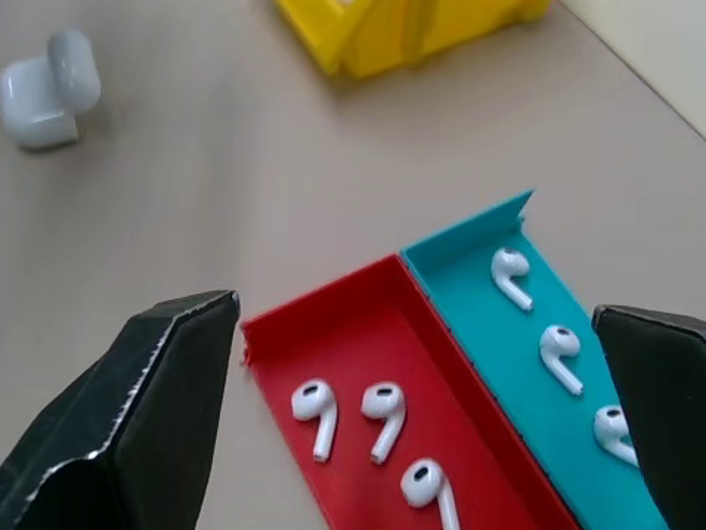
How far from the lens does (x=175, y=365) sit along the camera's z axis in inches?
2.81

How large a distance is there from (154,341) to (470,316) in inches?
7.44

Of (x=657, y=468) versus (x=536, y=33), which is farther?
(x=536, y=33)

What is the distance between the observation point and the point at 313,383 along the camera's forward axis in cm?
22.7

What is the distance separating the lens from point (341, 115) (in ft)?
1.008

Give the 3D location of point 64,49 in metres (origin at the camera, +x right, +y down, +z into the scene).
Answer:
(-0.140, -0.105, 0.290)

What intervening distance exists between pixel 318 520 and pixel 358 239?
12.0 centimetres

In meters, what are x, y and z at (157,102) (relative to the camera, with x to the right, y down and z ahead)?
(-0.102, -0.085, 0.312)

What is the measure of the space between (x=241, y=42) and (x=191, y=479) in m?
0.306

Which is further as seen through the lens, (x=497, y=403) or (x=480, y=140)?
(x=480, y=140)

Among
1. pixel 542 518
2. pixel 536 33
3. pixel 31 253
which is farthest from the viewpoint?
pixel 536 33

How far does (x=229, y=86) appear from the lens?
318 millimetres

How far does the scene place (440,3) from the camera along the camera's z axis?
0.294 meters

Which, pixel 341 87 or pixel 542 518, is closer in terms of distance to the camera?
pixel 542 518

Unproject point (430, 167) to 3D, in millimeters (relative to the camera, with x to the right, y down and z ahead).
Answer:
(39, -48, 289)

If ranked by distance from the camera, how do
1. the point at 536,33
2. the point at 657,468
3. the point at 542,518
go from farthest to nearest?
1. the point at 536,33
2. the point at 542,518
3. the point at 657,468

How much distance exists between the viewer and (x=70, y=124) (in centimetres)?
28.5

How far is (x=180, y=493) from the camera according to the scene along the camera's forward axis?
72 millimetres

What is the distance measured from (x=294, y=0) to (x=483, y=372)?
0.213 metres

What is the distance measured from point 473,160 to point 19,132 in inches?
8.73

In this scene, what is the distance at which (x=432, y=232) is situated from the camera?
270 mm

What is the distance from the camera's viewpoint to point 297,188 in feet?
0.930

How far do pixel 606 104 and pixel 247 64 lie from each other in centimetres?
19.8
